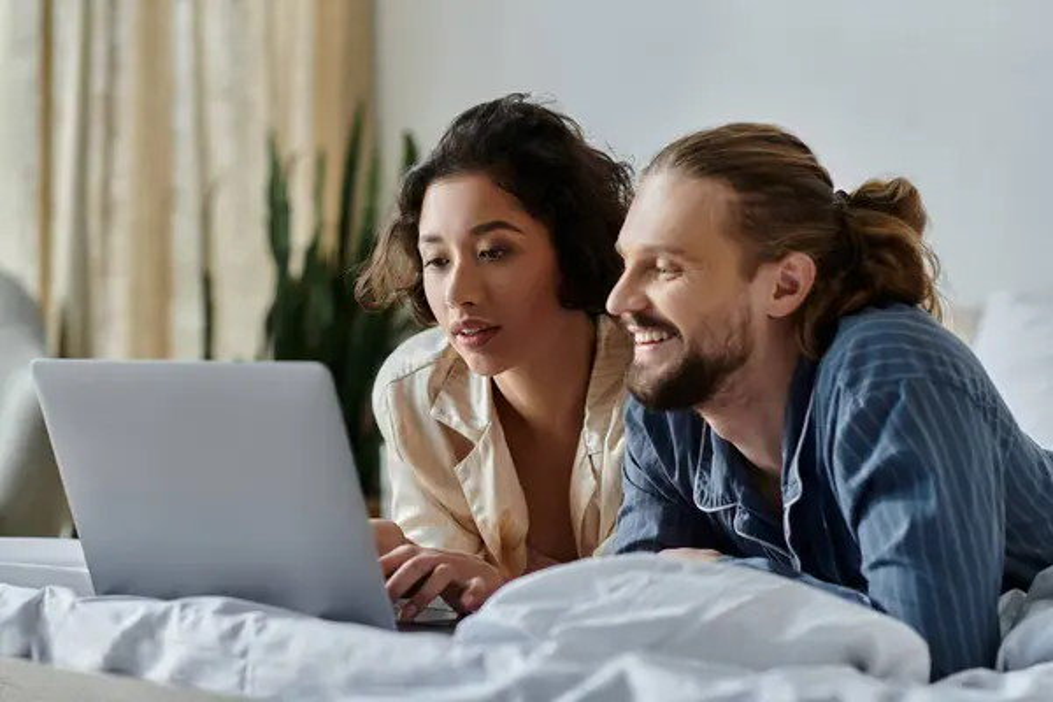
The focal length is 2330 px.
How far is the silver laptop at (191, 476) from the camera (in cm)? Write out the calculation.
Edge pixels: (35, 361), (393, 626)
True span ≈ 29.8 cm
Span in pixels = √((393 - 35)² + (626 - 361)²) = 445 px
Depth = focal length × true span / span in pixels = 2330 × 29.8 / 445 = 156.0 cm
